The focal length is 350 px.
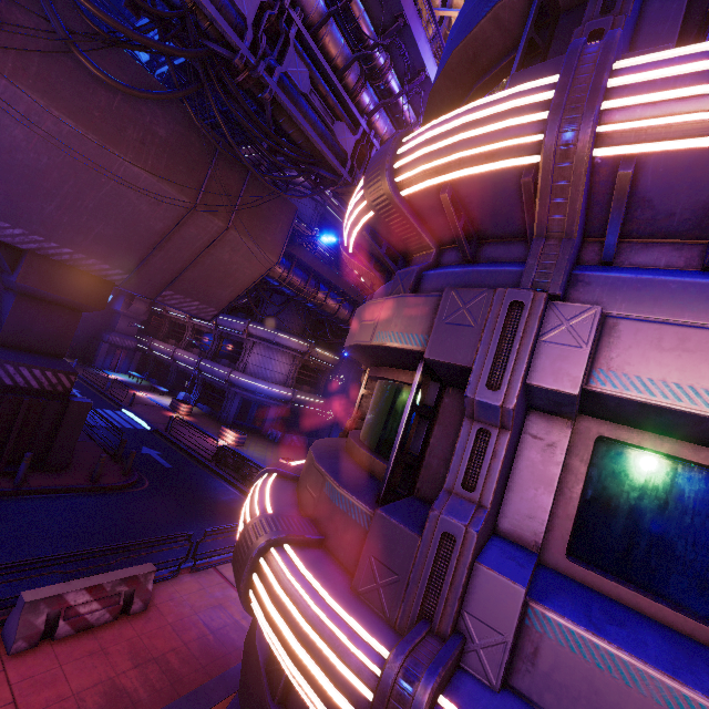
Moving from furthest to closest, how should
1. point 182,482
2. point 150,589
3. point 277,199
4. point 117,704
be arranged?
point 182,482, point 277,199, point 150,589, point 117,704

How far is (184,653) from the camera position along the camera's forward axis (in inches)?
298

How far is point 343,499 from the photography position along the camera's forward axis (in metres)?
3.89

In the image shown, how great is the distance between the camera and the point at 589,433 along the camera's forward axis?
10.6 feet

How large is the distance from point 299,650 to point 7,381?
15.0 m

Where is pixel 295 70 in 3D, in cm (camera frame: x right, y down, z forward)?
(-182, -872, 1088)

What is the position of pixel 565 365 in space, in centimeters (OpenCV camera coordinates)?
(171, 9, 287)

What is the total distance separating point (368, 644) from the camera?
104 inches

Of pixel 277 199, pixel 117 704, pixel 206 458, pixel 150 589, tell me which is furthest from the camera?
pixel 206 458

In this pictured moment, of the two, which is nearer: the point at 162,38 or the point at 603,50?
the point at 603,50

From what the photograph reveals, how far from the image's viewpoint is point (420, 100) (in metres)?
14.6

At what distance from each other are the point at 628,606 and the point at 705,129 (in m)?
3.50

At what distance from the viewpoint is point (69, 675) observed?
20.9 feet

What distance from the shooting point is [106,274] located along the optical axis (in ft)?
45.0

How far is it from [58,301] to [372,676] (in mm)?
15889

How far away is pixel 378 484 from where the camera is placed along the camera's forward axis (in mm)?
4160

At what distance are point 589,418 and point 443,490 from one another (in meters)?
1.51

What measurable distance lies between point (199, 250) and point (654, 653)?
15746 mm

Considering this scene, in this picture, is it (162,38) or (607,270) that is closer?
(607,270)

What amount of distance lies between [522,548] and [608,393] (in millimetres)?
1537

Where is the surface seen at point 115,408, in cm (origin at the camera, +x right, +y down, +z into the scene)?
(-1694, 381, 2516)

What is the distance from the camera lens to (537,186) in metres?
2.88

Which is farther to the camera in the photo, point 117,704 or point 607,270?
point 117,704
